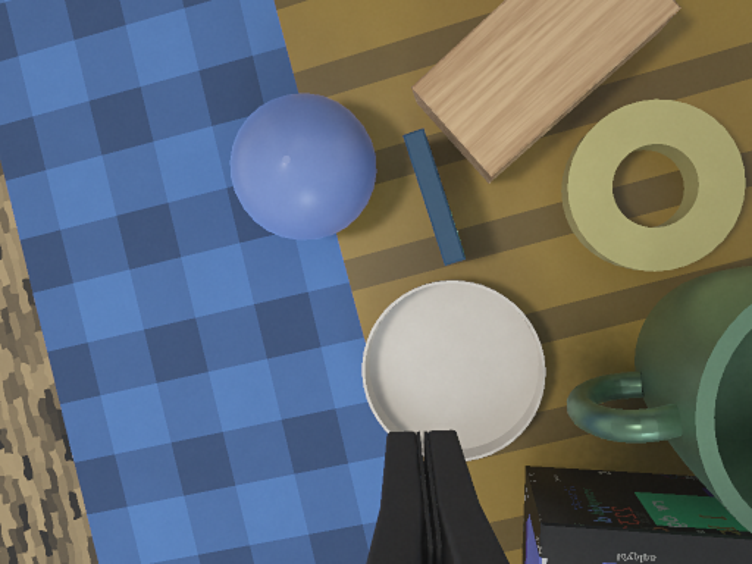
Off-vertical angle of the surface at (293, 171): 81°
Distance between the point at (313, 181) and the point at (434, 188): 0.045 metres
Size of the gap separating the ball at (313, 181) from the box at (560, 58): 0.023 metres
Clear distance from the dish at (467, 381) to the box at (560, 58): 0.041 metres
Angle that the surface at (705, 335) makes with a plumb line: 0°
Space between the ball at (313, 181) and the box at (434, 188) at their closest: 0.013 metres
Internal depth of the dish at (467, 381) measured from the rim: 0.013 metres
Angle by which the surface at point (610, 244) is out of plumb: 90°
